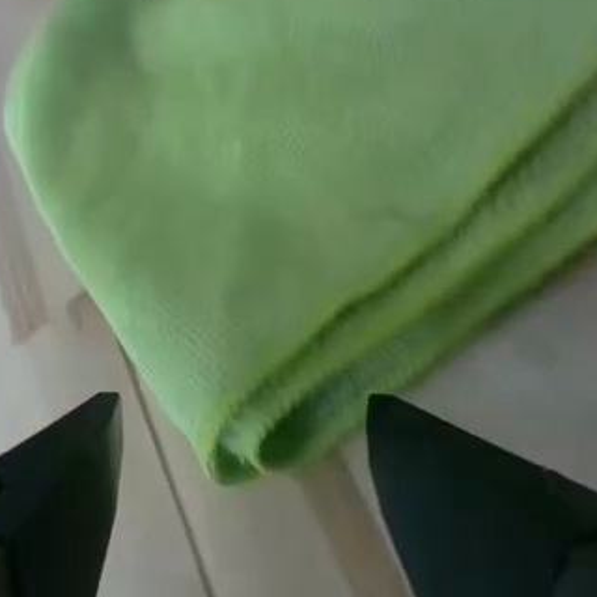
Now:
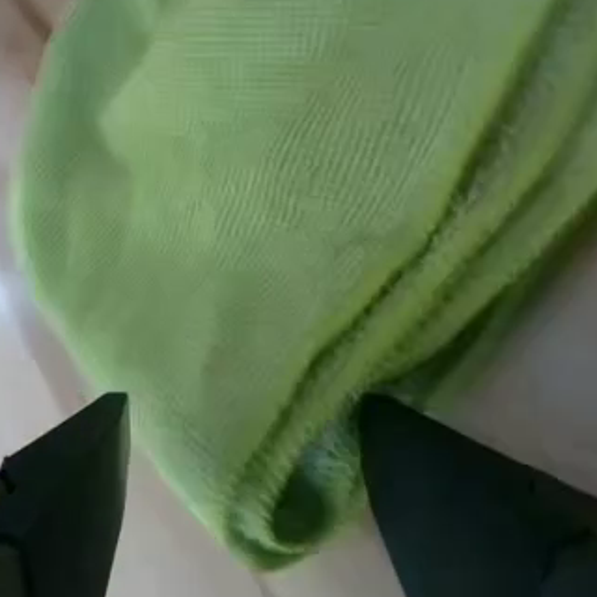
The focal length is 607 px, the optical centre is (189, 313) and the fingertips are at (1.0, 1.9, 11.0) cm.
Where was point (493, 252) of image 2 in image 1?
[508, 257]
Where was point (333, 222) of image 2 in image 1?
[366, 190]
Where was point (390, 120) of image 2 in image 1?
[441, 111]
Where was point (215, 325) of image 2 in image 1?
[236, 257]
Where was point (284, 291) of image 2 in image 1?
[309, 244]
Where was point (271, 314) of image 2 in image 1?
[296, 261]
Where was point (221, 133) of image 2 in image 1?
[269, 73]
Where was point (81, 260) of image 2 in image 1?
[87, 156]
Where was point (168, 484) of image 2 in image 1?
[150, 387]
